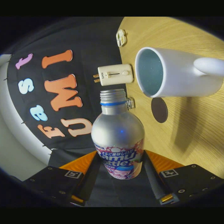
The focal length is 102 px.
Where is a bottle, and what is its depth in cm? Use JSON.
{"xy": [117, 137], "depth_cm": 10.3}
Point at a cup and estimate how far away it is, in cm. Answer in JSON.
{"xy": [176, 73], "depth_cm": 8.0}
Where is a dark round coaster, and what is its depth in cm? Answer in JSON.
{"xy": [159, 110], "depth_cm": 30.0}
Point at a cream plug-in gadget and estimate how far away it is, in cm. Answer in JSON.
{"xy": [114, 74], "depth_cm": 42.9}
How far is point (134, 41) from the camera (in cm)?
27.6
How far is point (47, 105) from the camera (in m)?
0.84
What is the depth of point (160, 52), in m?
0.08
